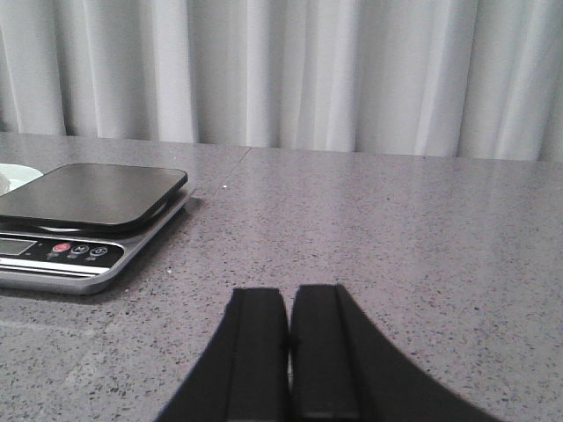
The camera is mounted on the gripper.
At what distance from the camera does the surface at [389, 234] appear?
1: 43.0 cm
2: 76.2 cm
1

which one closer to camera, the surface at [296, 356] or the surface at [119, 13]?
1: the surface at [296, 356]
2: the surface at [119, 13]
1

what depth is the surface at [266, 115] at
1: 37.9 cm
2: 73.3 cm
2

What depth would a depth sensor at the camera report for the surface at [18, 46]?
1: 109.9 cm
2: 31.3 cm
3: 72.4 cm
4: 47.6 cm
3

